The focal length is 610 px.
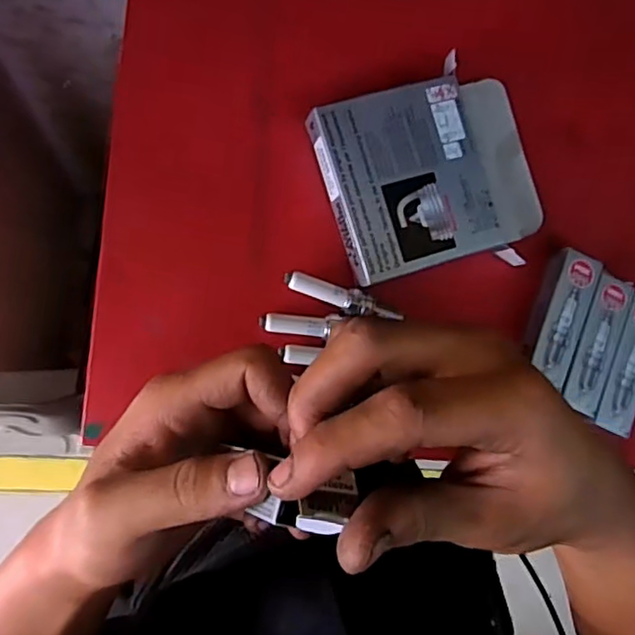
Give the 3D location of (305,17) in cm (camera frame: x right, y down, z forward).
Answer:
(-0.8, -18.9, 38.3)

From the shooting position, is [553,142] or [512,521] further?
[553,142]

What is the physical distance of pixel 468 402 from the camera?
0.639 feet

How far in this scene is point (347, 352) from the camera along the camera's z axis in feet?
0.691

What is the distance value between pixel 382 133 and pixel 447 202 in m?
0.053

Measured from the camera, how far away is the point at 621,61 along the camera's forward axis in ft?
1.294

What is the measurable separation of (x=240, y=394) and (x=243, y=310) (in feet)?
0.370

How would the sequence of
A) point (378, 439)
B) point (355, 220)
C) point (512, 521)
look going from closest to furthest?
point (378, 439)
point (512, 521)
point (355, 220)

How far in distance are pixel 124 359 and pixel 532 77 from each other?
0.312 metres

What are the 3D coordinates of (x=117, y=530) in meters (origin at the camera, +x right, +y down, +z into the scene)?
(-0.071, 0.076, 0.220)

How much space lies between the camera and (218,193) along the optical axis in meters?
0.345

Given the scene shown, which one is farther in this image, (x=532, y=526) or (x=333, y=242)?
(x=333, y=242)

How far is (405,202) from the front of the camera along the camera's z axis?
1.127 ft

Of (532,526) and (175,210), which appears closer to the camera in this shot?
(532,526)

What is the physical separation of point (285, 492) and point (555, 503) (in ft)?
0.324

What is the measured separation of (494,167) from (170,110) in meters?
0.199

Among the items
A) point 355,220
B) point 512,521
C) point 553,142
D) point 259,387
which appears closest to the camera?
point 512,521

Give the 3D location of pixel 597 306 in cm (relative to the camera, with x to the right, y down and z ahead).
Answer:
(16.8, -0.7, 36.6)

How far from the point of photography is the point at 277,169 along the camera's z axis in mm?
354

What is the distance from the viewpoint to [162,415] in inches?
9.61

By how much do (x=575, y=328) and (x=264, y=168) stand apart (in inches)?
8.13

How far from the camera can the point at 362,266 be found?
33.7cm

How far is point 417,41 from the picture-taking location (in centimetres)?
39.9
